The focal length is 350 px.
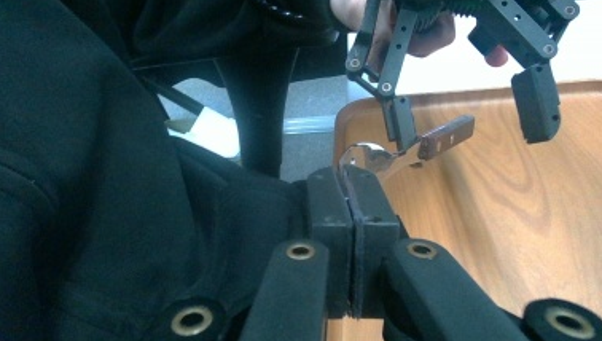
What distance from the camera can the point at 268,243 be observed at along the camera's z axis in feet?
0.841

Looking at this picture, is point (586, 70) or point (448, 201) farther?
point (586, 70)

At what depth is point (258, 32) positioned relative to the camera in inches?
14.09

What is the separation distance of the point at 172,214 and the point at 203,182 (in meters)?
0.053

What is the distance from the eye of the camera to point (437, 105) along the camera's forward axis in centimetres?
33.5

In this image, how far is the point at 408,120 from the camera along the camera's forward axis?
18.9cm

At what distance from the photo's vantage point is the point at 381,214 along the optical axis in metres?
0.083

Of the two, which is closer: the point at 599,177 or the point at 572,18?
the point at 572,18

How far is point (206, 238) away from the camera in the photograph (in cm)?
26.8

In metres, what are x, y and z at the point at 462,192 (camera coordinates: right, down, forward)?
(0.123, 0.016, 0.259)

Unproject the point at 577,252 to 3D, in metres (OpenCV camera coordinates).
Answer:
(0.172, 0.051, 0.210)

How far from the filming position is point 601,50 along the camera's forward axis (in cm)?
35.6

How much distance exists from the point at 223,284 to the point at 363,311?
0.177 metres

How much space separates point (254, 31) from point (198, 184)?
16.8 cm

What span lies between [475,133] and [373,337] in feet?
0.654

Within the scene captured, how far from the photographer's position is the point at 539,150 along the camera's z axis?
0.273 metres

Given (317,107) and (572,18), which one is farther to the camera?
(317,107)

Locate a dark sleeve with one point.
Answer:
[91,184]
